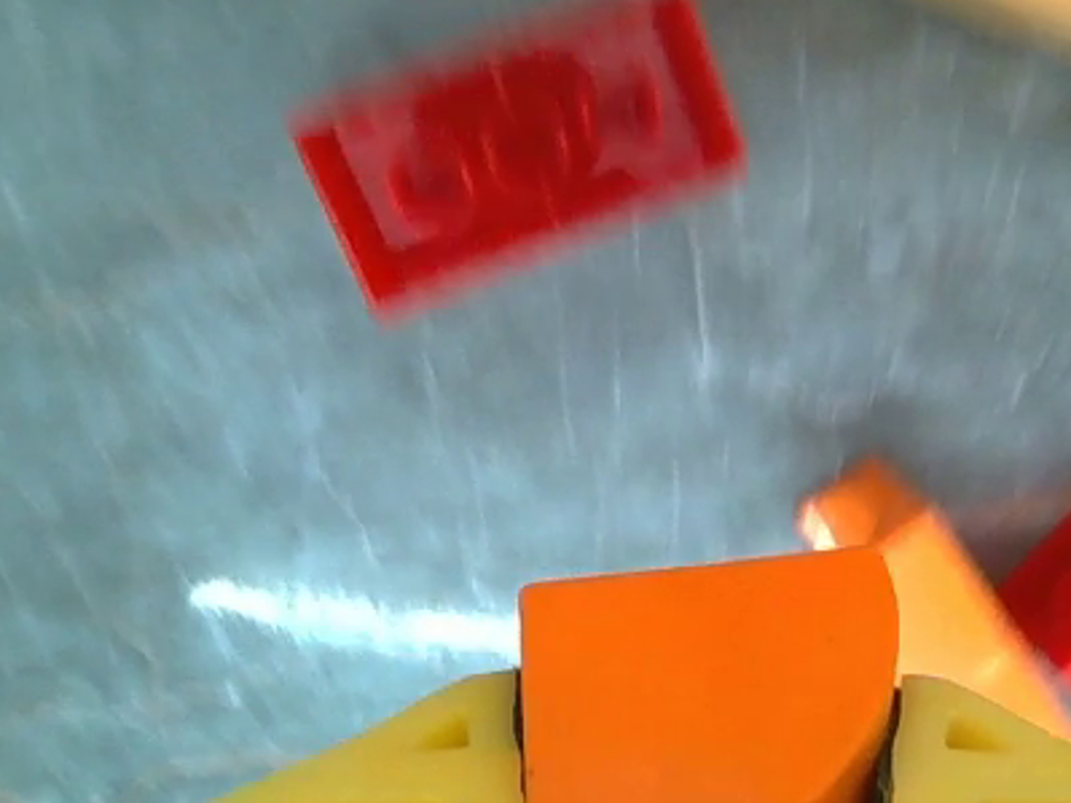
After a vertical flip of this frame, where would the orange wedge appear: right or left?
right
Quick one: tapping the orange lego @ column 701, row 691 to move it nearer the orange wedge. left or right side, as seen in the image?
left
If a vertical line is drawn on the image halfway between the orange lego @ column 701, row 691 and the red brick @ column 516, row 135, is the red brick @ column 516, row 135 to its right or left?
left
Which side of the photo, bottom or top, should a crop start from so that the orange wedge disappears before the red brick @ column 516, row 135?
bottom
